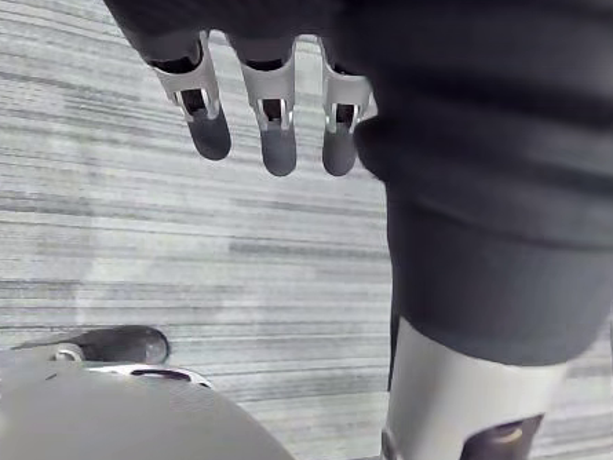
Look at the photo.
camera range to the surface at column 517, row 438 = 7.7 cm
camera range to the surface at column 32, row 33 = 57.0 cm
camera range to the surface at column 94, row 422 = 12.4 cm
